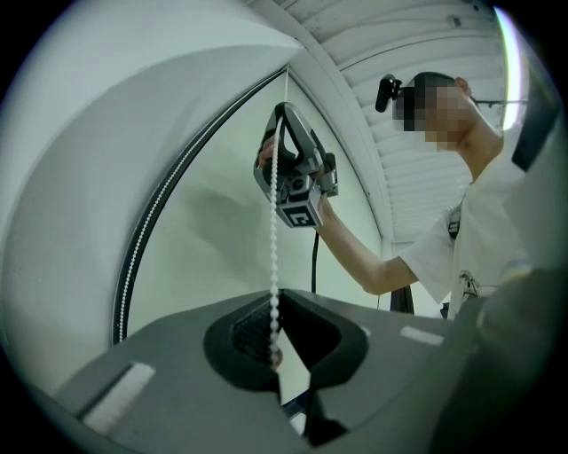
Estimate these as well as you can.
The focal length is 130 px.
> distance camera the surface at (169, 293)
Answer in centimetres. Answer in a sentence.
The camera sees the surface at (169, 293) at a depth of 17 cm.
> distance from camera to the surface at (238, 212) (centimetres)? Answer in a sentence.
Along the camera's viewing axis, the surface at (238, 212) is 29 cm out.
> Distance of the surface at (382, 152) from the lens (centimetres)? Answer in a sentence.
From where the picture was taken, the surface at (382, 152) is about 125 cm away.
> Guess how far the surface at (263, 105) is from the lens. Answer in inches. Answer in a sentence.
From where the picture was taken, the surface at (263, 105) is about 16 in away.
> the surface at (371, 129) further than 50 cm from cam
yes
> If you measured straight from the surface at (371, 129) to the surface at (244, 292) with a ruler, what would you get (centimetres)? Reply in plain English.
Straight-line distance, the surface at (371, 129) to the surface at (244, 292): 173 cm.
